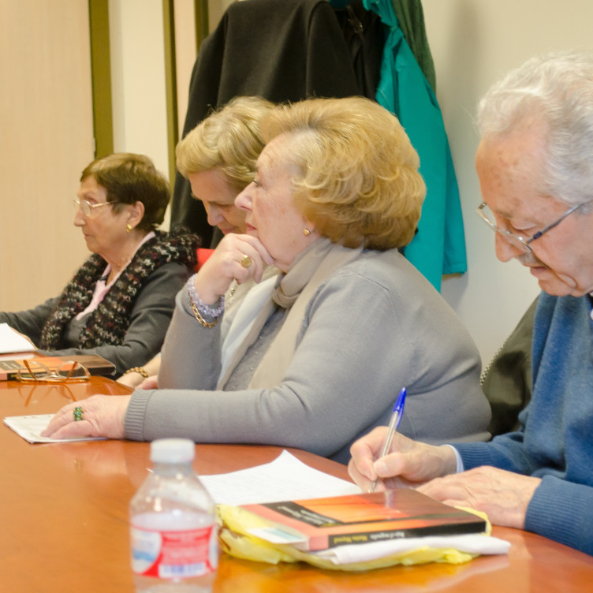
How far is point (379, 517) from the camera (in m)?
0.983
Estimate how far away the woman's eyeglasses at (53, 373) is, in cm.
221.1
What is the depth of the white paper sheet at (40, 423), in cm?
165.3
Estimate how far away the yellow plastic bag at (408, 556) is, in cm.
94.8
